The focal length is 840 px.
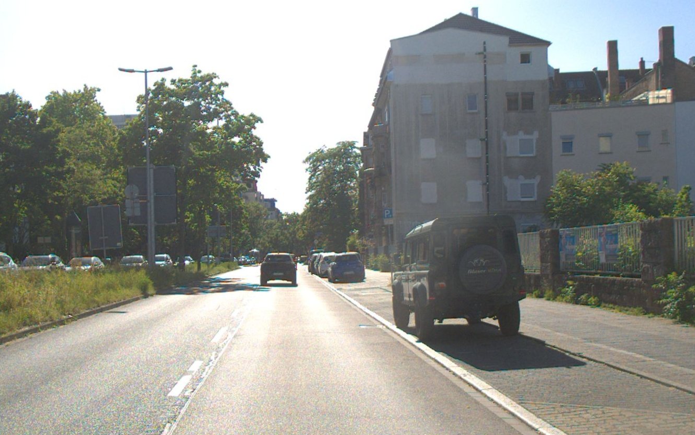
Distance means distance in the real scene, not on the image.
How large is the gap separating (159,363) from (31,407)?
352 centimetres

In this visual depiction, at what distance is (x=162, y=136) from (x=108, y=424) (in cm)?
3979

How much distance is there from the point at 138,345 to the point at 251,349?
199 cm

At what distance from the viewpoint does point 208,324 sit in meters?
17.8

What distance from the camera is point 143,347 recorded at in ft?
44.1

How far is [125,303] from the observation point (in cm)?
2520

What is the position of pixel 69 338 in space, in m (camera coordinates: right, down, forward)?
(-5.01, 2.08, 14.93)

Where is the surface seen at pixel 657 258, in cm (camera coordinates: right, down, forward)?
(623, 79, 1738)

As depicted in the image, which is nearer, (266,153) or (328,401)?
(328,401)

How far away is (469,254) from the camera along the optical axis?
45.8ft

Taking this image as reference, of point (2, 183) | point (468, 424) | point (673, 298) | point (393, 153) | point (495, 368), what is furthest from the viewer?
point (393, 153)

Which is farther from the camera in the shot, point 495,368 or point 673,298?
point 673,298

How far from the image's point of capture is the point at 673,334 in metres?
13.5

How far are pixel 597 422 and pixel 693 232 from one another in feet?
32.5

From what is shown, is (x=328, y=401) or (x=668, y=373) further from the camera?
(x=668, y=373)

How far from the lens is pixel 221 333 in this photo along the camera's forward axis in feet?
52.4

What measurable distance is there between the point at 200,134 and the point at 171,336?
32.2m

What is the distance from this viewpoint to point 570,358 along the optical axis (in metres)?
11.7

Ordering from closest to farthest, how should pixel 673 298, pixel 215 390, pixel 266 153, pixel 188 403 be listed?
pixel 188 403 < pixel 215 390 < pixel 673 298 < pixel 266 153

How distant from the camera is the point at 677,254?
16.9 metres

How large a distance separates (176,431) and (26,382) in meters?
3.55

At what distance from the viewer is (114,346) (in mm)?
13676

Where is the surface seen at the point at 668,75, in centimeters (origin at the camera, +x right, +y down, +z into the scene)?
(2809, -1180, 7638)
